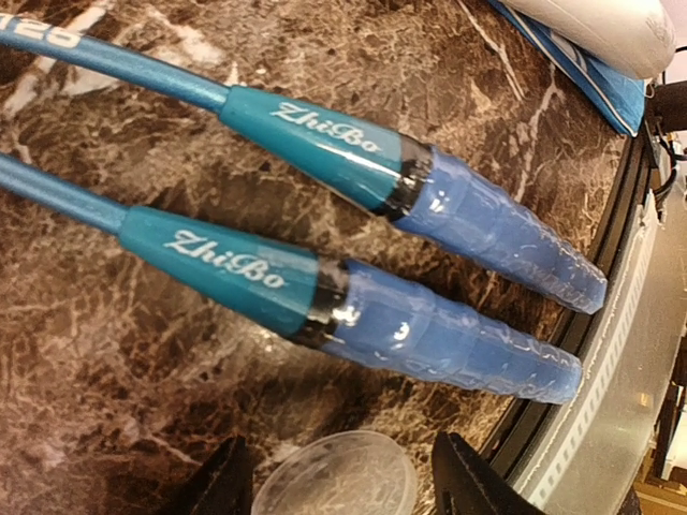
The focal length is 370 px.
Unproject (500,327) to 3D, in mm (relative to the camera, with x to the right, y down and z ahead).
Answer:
(57, 23, 115)

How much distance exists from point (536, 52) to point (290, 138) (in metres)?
0.185

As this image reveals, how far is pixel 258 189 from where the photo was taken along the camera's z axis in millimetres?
97

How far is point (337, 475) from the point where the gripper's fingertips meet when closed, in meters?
0.028

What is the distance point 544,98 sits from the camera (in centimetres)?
17.1

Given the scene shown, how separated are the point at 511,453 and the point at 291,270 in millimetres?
171

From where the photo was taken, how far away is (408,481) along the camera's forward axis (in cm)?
12.8

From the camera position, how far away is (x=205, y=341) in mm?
91

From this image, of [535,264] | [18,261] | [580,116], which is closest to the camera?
[18,261]

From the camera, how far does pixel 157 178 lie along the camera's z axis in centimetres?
8.3

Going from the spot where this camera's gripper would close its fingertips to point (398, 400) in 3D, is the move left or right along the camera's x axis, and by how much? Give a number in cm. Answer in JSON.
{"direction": "right", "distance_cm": 2.0}

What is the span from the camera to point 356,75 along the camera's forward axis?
0.363 ft

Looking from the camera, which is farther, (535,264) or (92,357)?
(535,264)

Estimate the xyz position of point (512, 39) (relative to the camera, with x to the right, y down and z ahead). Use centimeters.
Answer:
(9.6, -11.8, 15.8)

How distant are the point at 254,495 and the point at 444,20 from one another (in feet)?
0.606

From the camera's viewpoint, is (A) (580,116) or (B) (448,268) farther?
(A) (580,116)

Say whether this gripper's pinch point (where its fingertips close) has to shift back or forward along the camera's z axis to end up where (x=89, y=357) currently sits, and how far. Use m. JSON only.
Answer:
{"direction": "back", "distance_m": 0.017}

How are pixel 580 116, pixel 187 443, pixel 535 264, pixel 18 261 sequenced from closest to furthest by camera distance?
pixel 18 261
pixel 187 443
pixel 535 264
pixel 580 116

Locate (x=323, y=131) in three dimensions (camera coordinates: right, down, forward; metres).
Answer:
(-0.002, -0.028, 0.078)

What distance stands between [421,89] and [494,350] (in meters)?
0.095

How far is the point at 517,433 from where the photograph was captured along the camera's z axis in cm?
16.6

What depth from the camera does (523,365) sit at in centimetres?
11.9

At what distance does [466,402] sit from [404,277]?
6.7cm

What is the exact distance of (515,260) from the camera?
115 millimetres

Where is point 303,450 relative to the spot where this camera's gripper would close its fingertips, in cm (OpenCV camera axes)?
(-1.2, 0.6, 1.3)

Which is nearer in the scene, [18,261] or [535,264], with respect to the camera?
[18,261]

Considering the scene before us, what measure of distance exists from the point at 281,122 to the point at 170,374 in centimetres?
6.8
